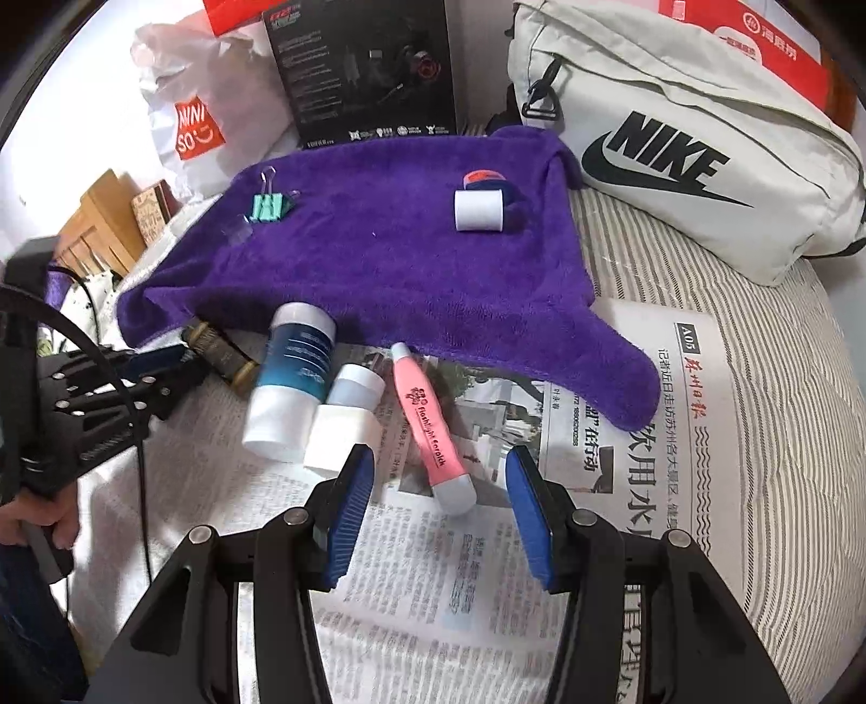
Claim one: the pink tube sits left of the blue bottle at column 293, row 379. Claim two: the pink tube sits right of the blue bottle at column 293, row 379. Which claim is false, the first claim or the second claim? the first claim
After spinning the image a full circle, would the blue bottle at column 293, row 379 lie right or left of centre? left
